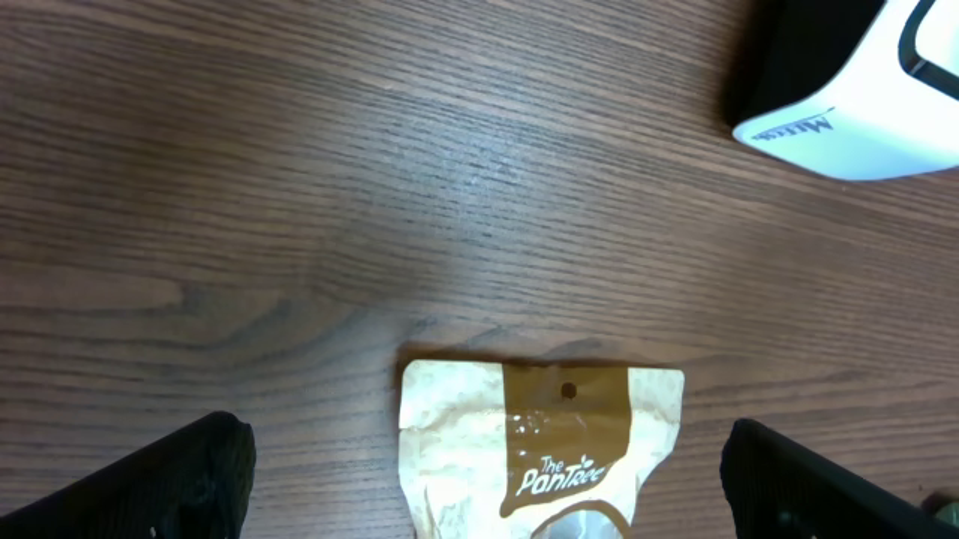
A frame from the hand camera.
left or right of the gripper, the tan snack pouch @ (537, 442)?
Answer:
right
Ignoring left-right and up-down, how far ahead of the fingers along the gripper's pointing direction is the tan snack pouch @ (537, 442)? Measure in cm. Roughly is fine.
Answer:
8 centimeters
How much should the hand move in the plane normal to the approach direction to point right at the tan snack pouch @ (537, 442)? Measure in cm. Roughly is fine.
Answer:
right: 2 centimeters, down: 8 centimeters
